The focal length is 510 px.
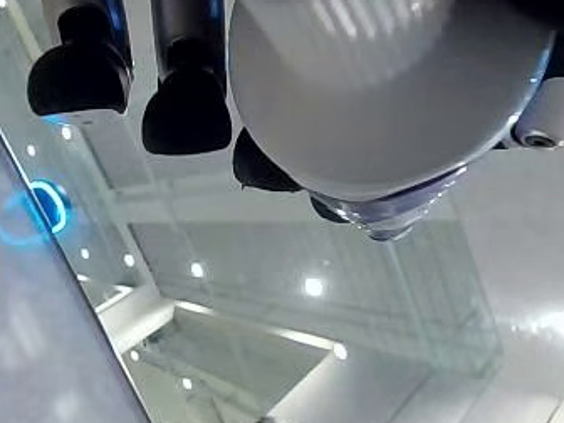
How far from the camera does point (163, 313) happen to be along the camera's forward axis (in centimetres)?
50.3

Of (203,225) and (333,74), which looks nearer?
(333,74)

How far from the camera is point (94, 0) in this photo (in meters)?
0.122

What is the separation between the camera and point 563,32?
0.053 metres

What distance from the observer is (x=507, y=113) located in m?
0.063

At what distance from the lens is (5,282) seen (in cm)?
42.3

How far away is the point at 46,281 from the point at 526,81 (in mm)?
450

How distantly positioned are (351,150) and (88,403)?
1.510 ft

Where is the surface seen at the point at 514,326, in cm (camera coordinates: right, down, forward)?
(40.4, 19.6, 89.9)

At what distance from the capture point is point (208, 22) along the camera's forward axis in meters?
0.136

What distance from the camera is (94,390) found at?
464 millimetres

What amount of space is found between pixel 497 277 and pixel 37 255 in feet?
2.395

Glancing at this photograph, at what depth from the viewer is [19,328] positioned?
0.429 m

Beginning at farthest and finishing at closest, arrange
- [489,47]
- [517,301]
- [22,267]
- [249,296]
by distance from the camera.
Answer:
1. [517,301]
2. [249,296]
3. [22,267]
4. [489,47]

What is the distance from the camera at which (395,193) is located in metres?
0.079

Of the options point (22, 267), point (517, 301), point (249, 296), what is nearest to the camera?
point (22, 267)

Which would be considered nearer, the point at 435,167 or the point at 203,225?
the point at 435,167

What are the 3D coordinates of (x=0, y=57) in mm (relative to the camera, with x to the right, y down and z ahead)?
(-234, -129, 418)

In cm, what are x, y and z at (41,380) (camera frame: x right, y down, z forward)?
(-19.5, 13.5, 43.9)

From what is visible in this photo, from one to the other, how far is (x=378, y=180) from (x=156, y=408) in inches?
18.96

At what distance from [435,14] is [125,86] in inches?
3.58

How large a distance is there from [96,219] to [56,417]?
16.3 centimetres

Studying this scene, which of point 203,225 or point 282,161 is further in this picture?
point 203,225
